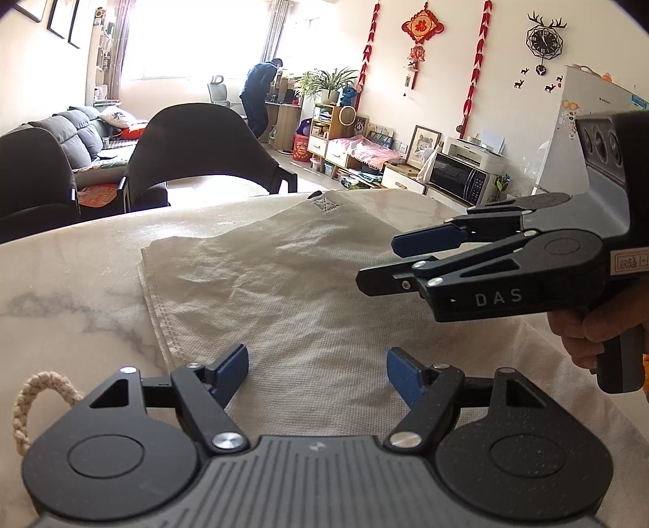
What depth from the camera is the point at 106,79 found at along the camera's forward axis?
108.47 inches

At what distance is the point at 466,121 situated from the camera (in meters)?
1.98

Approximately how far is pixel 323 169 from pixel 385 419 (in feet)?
11.37

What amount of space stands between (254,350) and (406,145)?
289.4 cm

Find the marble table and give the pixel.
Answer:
(69,276)

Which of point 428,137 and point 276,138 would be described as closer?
point 428,137

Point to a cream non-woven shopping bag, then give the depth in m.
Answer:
[264,280], 0.208 m

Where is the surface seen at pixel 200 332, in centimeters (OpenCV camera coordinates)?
(-6.8, 3.1, 16.7)

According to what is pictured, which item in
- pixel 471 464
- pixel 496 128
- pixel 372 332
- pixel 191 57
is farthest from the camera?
pixel 191 57

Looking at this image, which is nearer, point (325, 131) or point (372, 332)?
point (372, 332)

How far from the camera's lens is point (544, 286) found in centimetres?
9.5

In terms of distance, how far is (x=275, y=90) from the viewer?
4.32 metres

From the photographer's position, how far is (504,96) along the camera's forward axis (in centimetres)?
164.0

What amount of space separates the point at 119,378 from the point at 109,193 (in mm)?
996

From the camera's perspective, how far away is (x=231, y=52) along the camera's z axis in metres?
3.60

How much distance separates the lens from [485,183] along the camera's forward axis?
5.671ft

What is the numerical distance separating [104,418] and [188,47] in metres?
5.14

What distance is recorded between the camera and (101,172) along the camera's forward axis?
2.645ft

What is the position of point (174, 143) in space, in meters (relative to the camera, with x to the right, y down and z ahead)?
(-0.447, -0.428, 0.798)
